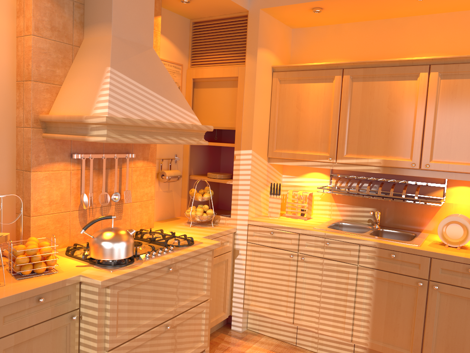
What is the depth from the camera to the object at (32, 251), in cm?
199.8
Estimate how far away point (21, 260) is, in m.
1.95
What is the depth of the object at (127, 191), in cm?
282.5
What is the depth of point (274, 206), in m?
3.41
